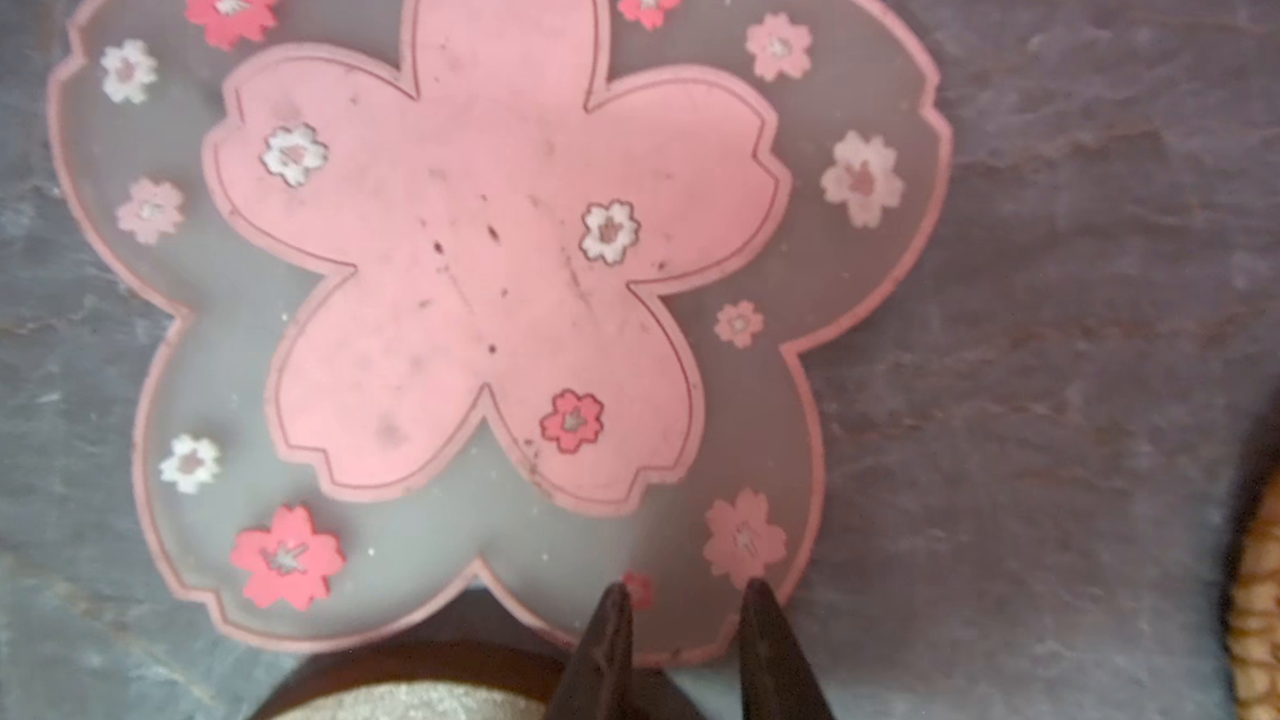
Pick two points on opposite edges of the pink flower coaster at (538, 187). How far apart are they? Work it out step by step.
Actual size ≈ 14.8 cm
Opposite edges: (95, 245), (923, 245)
Size in pixels = 923 − 95 = 828 px
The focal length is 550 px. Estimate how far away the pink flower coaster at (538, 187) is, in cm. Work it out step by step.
Depth = focal length × actual size / size in pixels = 550 × 14.8 / 828 = 9.8 cm
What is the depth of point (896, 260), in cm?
10.1
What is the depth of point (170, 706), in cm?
9.9
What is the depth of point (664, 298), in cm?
9.9
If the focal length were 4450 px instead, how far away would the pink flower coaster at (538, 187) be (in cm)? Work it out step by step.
Depth = focal length × actual size / size in pixels = 4450 × 14.8 / 828 = 79.5 cm
